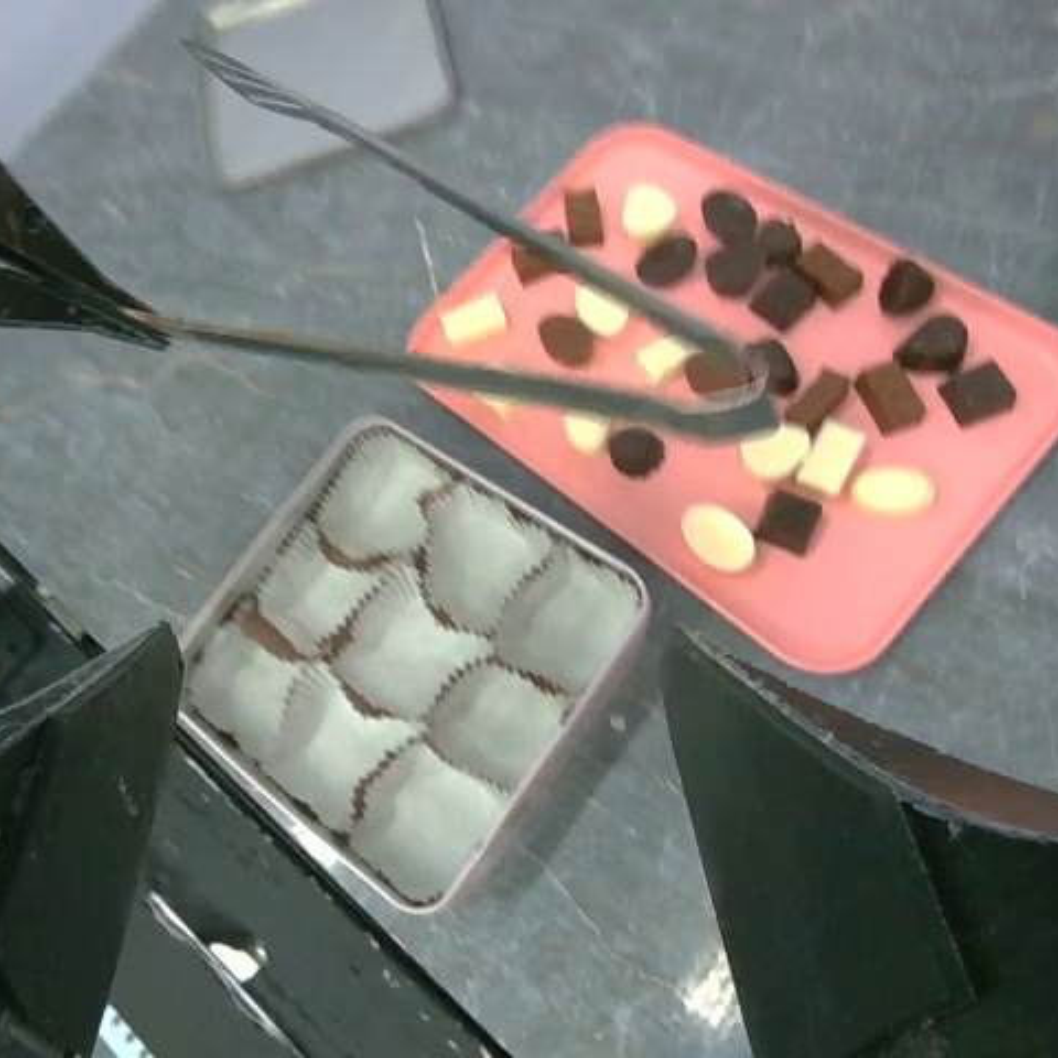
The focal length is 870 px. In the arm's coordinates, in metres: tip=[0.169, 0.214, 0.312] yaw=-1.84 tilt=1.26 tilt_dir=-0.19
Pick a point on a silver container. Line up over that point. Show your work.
Silver container: pixel (329, 847)
Spot straight below the gripper: (578, 798)
Gap right in the image ≈ -0.108 m
Gap up in the image ≈ -0.023 m
Image right, in the arm's axes = (cos(yaw), sin(yaw)) = (cos(-1.84), sin(-1.84)) = (-0.266, -0.964)
Image up, in the arm's axes = (-sin(yaw), cos(yaw)) = (0.964, -0.266)
Move = gap right × image right + gap up × image up = -0.108 × (-0.266, -0.964) + (-0.023) × (0.964, -0.266) = (0.007, 0.110) m
New position = tip + move = (0.169, 0.214) + (0.007, 0.110) = (0.176, 0.324) m
Length of the move = √(0.007² + 0.110²) = 0.110 m
Lined up already (within 0.02 m)? 0.110 ≥ 0.02, so no
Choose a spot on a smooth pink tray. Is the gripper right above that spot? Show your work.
Smooth pink tray: pixel (827, 611)
Spot straight below the gripper: (578, 798)
Gap right in the image ≈ 0.127 m
Gap up in the image ≈ 0.082 m
Image right, in the arm's axes = (cos(yaw), sin(yaw)) = (cos(-1.84), sin(-1.84)) = (-0.266, -0.964)
Image up, in the arm's axes = (-sin(yaw), cos(yaw)) = (0.964, -0.266)
Move = gap right × image right + gap up × image up = 0.127 × (-0.266, -0.964) + 0.082 × (0.964, -0.266) = (0.045, -0.144) m
New position = tip + move = (0.169, 0.214) + (0.045, -0.144) = (0.214, 0.070) m
Length of the move = √(0.045² + (-0.144)²) = 0.151 m
Lined up (within 0.02 m)? 0.151 ≥ 0.02, so no
